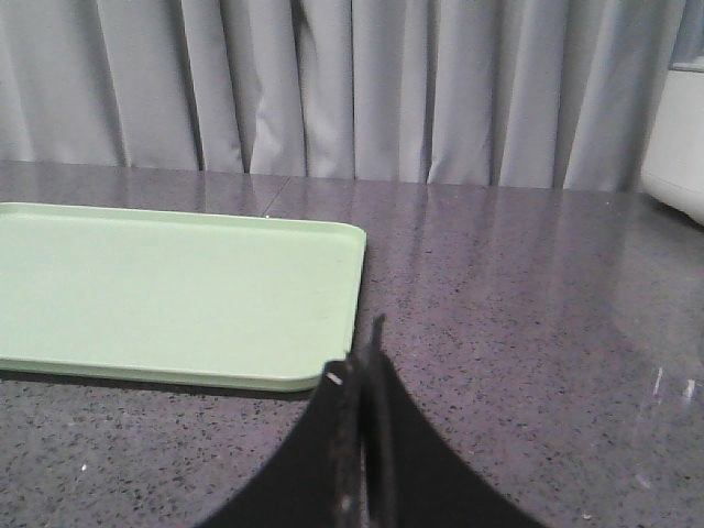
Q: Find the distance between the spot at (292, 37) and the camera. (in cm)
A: Somewhere near 72.8 cm.
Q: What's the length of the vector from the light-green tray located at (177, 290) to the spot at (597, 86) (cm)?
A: Close to 56.1 cm.
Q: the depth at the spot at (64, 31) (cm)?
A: Roughly 72.4 cm.
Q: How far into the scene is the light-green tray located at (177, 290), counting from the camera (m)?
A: Roughly 0.392 m from the viewpoint.
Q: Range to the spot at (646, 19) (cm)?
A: Estimated at 64.6 cm.
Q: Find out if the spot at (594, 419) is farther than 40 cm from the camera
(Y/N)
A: N
